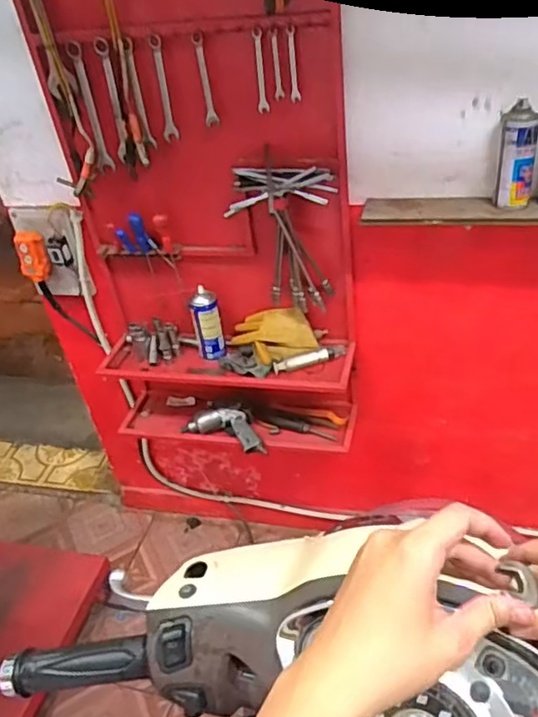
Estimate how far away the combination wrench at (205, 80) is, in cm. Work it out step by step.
Opposite edges: (198, 32), (213, 126)
Real size parallel to the image plane ≈ 17.1 cm
Size in pixels = sqrt((213 - 198)^2 + (126 - 32)^2) = 95 px
Focal length ≈ 600 px
Distance from the camera = focal length * real size / size in pixels = 600 * 17.1 / 95 = 108.0 cm
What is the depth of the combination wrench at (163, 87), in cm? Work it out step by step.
Opposite edges: (152, 34), (172, 140)
Real size parallel to the image plane ≈ 19.8 cm
Size in pixels = sqrt((172 - 152)^2 + (140 - 34)^2) = 108 px
Distance from the camera = focal length * real size / size in pixels = 600 * 19.8 / 108 = 110.0 cm
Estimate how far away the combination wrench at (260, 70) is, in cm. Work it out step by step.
Opposite edges: (256, 26), (264, 113)
Real size parallel to the image plane ≈ 15.3 cm
Size in pixels = sqrt((264 - 256)^2 + (113 - 26)^2) = 87 px
Distance from the camera = focal length * real size / size in pixels = 600 * 15.3 / 87 = 105.5 cm
